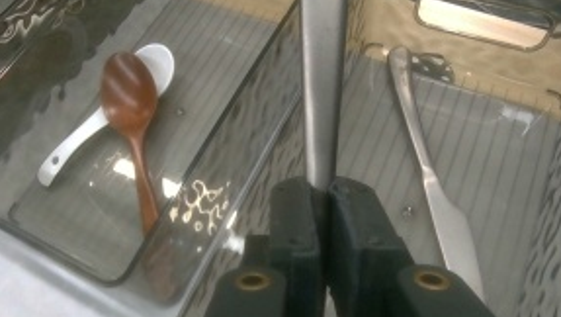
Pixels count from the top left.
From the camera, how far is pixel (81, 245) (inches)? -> Approximately 11 in
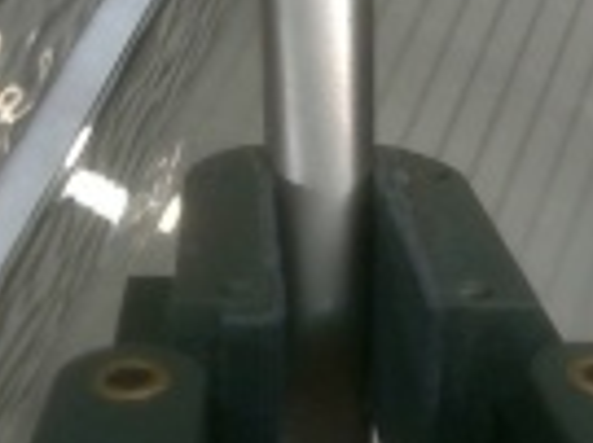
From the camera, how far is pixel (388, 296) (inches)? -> Approximately 4 in
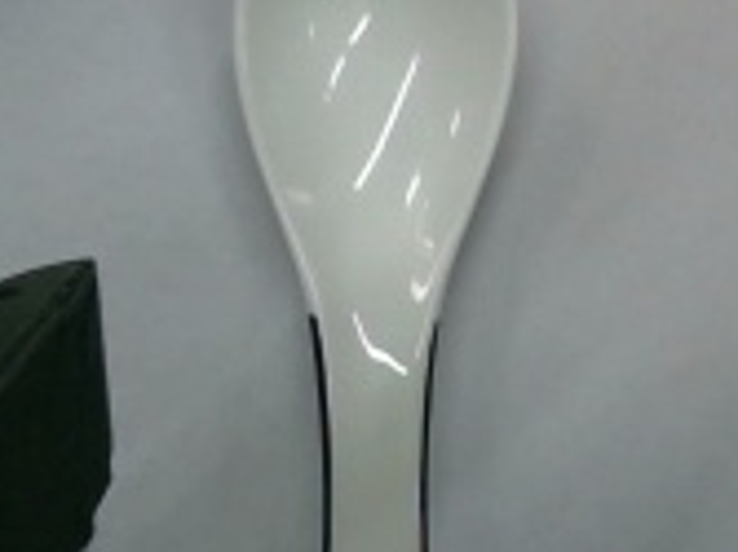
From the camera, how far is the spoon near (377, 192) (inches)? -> Approximately 6 in
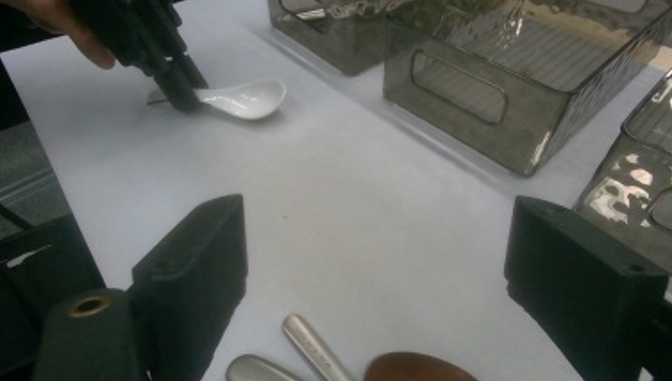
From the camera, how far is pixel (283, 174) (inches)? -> Approximately 12 in
